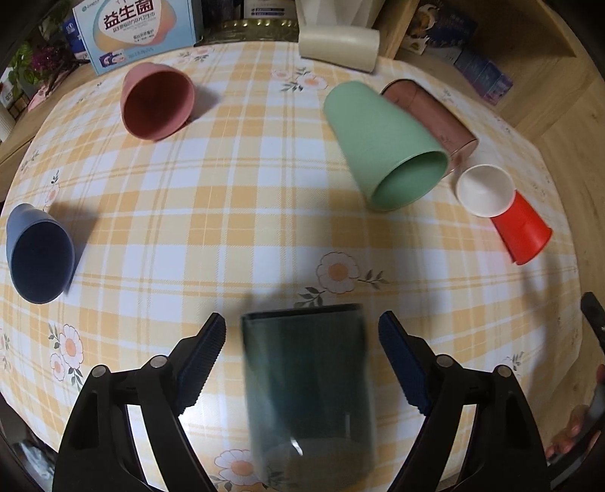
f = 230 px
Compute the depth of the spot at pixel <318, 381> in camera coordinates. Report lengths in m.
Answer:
Around 0.092 m.
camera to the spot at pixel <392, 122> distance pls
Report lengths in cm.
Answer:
Around 12.7 cm.
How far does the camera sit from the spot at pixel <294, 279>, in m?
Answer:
Around 0.152 m.
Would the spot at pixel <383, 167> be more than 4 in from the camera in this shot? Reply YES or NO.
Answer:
YES.
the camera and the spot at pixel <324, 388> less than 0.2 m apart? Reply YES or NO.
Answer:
YES.
